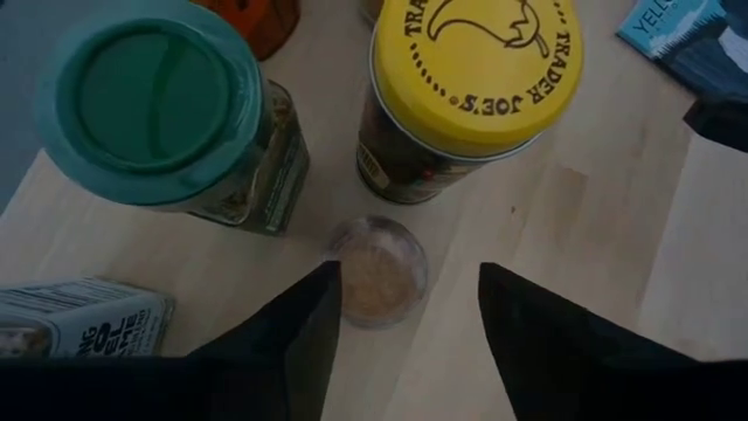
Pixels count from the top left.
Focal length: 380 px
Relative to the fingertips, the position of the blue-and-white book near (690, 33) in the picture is higher.
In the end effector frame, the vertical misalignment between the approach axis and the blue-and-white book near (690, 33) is 9.7 centimeters up.
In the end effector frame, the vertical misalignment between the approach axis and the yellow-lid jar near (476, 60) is 5.9 centimeters up.
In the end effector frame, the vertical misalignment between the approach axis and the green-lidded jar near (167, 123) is 4.6 centimeters up.
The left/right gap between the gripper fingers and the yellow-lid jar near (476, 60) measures 1.1 centimeters to the right.
